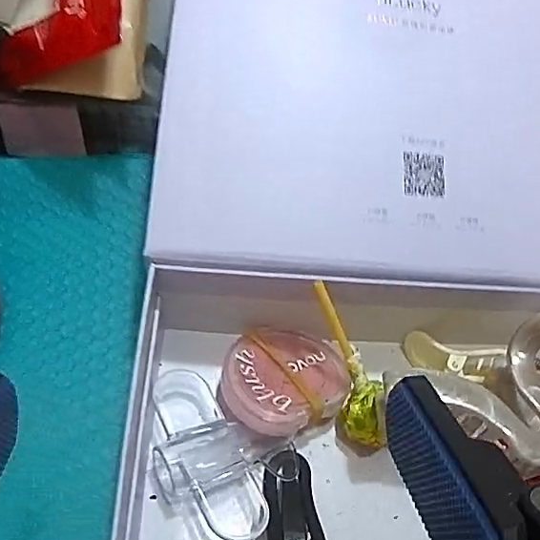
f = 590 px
To grab the box at pixel 381,108, should the gripper move toward the right or left side of the image? Right.
Which is safer from a crop that removes the top part of the photo, the round blush compact or the black hair clip? The black hair clip.
If this photo were printed as a transparency, would the box at pixel 381,108 appear on the left or right when viewed face-down? Left.
